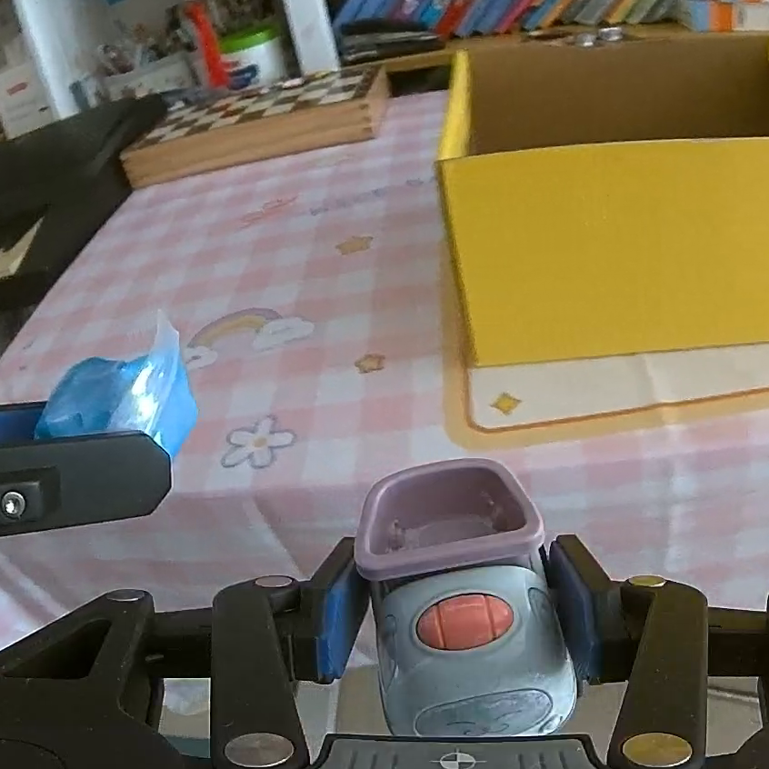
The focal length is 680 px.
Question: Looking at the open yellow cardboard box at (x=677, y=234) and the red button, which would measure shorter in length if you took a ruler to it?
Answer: the red button

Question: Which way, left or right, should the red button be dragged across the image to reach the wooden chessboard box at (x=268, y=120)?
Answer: left

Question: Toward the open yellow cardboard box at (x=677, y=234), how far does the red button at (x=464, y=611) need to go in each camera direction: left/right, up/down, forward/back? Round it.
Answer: right 10cm / up 11cm / forward 19cm

